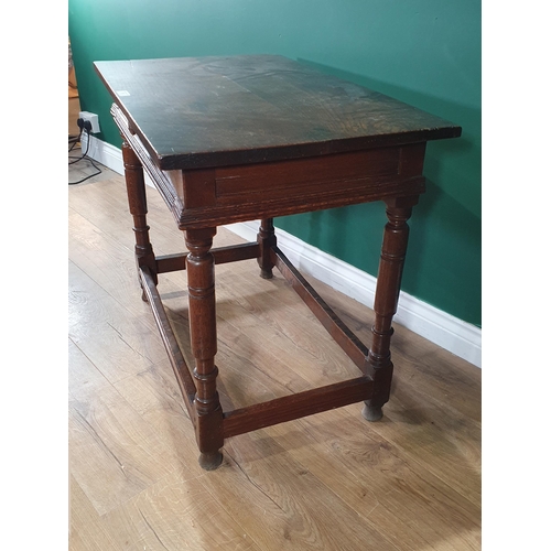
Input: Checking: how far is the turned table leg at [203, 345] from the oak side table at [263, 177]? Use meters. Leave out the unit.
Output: 0.43
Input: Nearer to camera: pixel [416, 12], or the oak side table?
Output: oak side table
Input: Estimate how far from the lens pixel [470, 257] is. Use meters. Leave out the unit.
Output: 2.41
